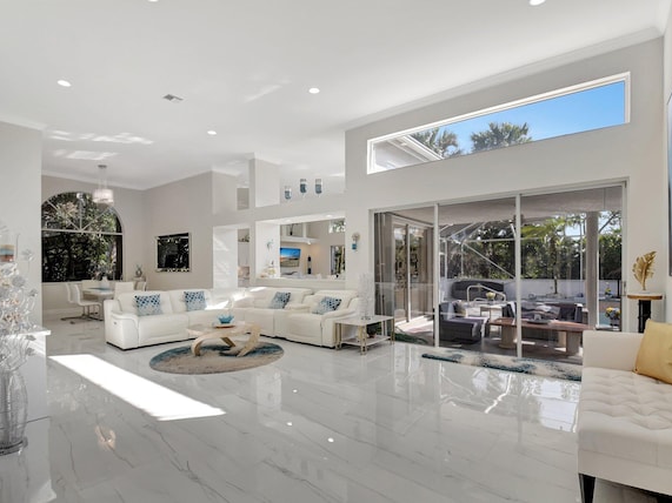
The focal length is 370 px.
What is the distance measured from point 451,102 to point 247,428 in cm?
511

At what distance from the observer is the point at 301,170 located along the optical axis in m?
9.93

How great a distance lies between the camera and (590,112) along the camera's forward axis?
180 inches

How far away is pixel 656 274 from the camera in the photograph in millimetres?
4035

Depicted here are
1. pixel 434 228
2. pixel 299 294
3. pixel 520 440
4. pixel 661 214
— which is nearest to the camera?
pixel 520 440

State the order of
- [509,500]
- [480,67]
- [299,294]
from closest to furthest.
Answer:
1. [509,500]
2. [480,67]
3. [299,294]

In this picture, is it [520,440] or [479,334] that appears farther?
[479,334]

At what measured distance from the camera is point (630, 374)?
116 inches

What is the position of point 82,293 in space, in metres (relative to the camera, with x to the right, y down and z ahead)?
(-6.42, 1.06, 9.53)

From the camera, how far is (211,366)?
15.8 feet

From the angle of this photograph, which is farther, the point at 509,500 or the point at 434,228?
the point at 434,228

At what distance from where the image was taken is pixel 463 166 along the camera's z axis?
5509 mm

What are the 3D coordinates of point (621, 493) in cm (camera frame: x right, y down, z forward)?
(166, 141, 216)

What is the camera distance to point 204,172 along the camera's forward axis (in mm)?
9692

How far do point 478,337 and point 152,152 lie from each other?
7.44 meters

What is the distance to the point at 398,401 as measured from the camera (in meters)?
3.60

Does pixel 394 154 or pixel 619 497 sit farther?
pixel 394 154

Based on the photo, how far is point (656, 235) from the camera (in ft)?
13.3

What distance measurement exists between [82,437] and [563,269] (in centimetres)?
532

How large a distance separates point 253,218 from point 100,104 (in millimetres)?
3634

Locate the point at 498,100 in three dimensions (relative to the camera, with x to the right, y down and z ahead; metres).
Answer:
(2.26, -2.10, 5.17)

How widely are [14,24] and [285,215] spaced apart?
493cm

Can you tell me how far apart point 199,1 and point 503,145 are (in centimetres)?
409
